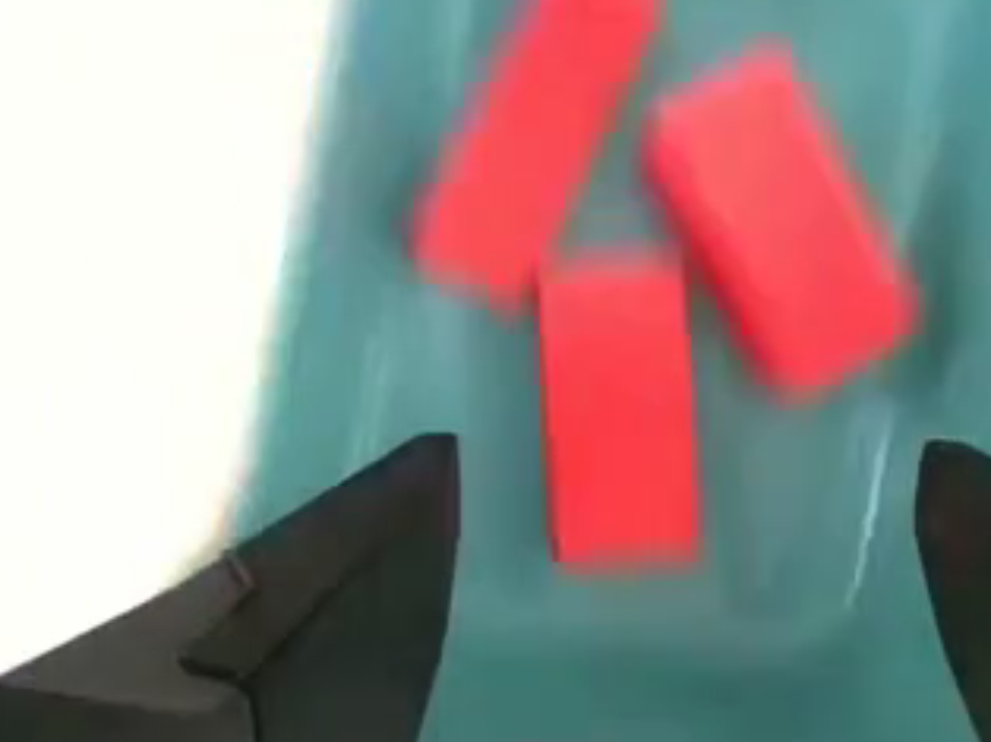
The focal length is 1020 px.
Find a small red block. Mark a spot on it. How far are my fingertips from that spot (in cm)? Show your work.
Where the fingertips would meet: at (694, 484), depth ≈ 11.0 cm
Small red block: at (613, 307), depth ≈ 20.4 cm
Ahead = object depth − fingertip depth = 20.4 − 11.0 = 9.4 cm
Right of the fingertips ≈ -0.7 cm
Down from the fingertips ≈ -1.9 cm
Total distance = √(ahead² + right² + down²) = √(9.4² + (-0.7)² + (-1.9)²) = 9.6 cm
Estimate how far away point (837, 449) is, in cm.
22.7
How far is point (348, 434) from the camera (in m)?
0.212
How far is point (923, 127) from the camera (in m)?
0.230
